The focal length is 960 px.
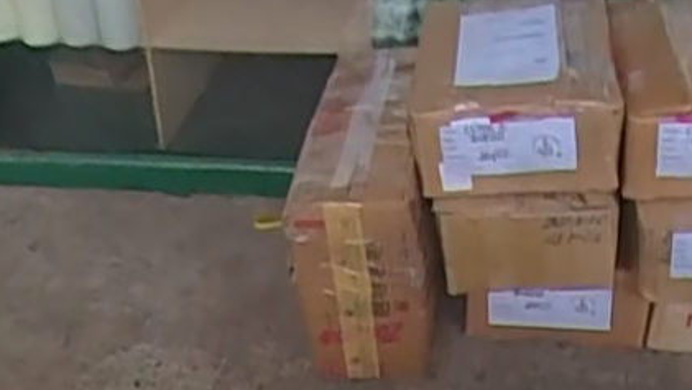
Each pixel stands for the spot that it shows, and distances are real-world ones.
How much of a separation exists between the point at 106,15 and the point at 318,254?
1.908 feet

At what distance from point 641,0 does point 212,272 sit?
0.841 metres

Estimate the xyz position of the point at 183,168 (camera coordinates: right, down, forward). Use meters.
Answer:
(-0.287, -0.046, 1.705)

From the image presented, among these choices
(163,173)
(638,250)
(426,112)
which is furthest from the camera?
(163,173)

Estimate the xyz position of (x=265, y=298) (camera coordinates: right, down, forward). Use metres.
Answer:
(-0.120, 0.155, 1.437)

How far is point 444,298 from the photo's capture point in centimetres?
132.9

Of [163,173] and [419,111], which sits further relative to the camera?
[163,173]

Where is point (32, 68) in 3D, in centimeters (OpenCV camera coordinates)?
(-52.3, -21.1, 162.0)

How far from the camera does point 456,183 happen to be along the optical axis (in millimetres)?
1236

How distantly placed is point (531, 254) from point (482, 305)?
0.130 metres

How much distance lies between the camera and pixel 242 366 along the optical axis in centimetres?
137.6

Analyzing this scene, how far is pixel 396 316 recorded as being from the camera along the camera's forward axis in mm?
1282

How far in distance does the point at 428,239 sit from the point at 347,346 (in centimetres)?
21.0

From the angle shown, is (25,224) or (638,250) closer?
(638,250)

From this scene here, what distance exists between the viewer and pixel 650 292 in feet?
4.360

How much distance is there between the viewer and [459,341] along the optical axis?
1.422 metres

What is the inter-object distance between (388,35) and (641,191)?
0.458 metres

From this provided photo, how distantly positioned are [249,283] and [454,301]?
33.0 centimetres

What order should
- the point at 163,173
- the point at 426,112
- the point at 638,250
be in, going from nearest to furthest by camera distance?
the point at 426,112
the point at 638,250
the point at 163,173

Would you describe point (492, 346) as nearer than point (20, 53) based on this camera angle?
Yes

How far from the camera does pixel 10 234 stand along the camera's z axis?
1.619 m

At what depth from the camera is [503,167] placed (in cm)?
123.0

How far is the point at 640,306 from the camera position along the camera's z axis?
138.9 cm
